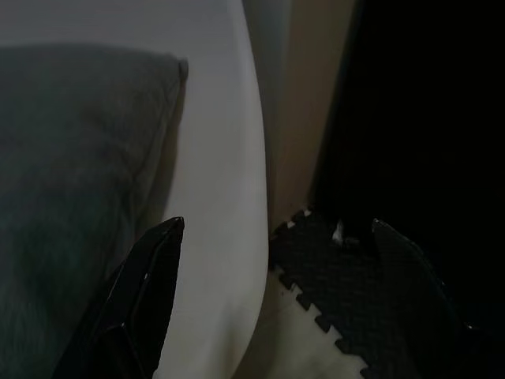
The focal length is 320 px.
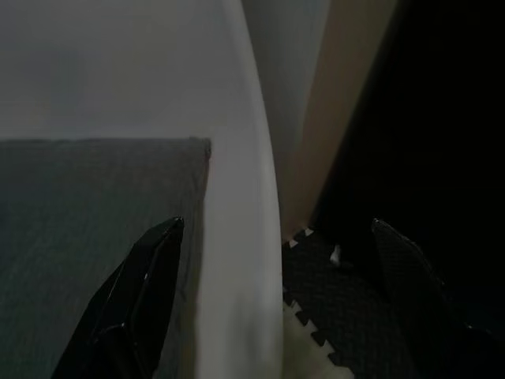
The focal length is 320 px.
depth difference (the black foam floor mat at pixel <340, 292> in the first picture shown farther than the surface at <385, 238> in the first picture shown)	57.9 cm.
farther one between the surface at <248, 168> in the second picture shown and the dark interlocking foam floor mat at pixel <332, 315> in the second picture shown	The dark interlocking foam floor mat at pixel <332, 315> in the second picture shown.
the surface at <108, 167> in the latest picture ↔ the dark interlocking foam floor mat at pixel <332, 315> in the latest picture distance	62.0 cm.
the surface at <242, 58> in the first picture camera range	37.0 cm.
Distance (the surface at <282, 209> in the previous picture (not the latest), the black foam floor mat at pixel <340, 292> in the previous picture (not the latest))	22.9 cm.
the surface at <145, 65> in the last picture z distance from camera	40.5 cm.
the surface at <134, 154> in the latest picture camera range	38.7 cm.
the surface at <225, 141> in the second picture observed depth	42.6 cm.
